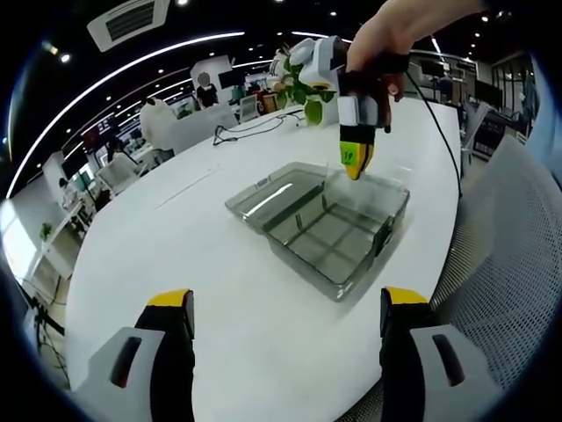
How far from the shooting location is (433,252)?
0.557ft

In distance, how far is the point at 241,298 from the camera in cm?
19.0

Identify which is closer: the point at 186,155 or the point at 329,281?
the point at 329,281

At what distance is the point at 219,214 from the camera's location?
333 millimetres

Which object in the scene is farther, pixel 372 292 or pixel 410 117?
pixel 410 117

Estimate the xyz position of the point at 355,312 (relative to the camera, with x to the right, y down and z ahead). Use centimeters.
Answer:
(6.8, 10.0, 15.1)

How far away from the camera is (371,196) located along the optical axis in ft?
0.825

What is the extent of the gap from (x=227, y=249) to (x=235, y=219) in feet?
0.217

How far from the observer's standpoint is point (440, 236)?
0.596ft

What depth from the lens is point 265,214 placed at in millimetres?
256

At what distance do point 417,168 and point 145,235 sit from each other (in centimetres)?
62.2

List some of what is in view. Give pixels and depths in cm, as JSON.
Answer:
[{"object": "box", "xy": [290, 237], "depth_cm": 24.3}]

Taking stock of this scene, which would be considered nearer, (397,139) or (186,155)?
(397,139)

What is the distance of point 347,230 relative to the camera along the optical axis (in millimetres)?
235

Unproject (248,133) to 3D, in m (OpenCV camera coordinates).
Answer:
(-0.172, -0.360, 0.810)

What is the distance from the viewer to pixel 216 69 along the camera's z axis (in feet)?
12.816

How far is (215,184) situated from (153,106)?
2.070 metres

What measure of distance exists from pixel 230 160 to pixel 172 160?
1.805 feet
